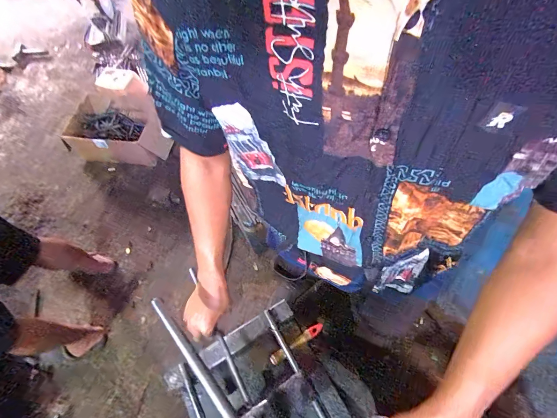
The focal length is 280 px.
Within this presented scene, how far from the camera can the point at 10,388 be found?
1085 mm

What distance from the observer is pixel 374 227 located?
335mm

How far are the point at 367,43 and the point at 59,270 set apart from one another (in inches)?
71.32

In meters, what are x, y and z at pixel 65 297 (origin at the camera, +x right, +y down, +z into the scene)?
(-1.086, 0.452, 1.448)

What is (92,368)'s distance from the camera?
1238mm

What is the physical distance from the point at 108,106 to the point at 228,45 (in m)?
1.884

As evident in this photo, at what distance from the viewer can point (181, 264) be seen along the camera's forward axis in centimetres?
150.5

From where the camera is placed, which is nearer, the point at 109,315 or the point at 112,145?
the point at 109,315

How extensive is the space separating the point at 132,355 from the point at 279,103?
1438mm

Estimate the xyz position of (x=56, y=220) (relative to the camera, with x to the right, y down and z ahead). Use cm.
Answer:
(-130.5, 6.5, 166.7)

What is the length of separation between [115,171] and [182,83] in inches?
72.19

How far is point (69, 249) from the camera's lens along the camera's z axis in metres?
1.524

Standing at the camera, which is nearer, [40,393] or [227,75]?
[227,75]

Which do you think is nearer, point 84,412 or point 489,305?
point 489,305

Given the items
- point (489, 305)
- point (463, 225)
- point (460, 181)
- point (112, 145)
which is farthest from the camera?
point (112, 145)

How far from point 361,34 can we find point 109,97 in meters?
2.039

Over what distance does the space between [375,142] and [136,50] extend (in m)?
2.609

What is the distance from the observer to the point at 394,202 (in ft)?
0.930

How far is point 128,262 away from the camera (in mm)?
1445

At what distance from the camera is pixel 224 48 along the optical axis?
9.24 inches

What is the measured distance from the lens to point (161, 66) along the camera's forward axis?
0.285 meters

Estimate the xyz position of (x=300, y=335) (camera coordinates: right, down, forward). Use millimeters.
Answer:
(53, 301, 676)

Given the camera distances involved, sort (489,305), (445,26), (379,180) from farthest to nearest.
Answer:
(489,305) → (379,180) → (445,26)
